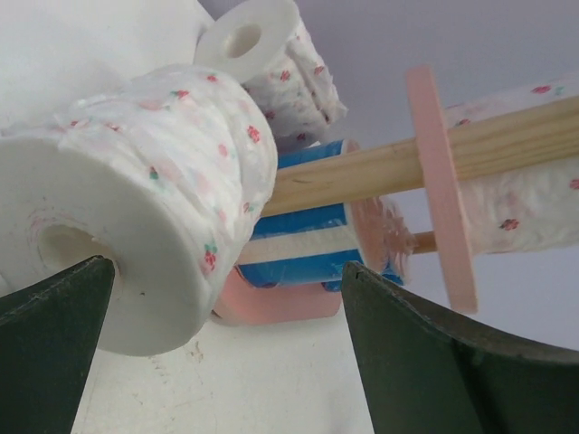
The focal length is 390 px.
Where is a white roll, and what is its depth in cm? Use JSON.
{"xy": [132, 183], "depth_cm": 12.8}
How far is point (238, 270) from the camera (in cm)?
31.7
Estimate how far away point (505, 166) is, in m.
0.203
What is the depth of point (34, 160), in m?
0.132
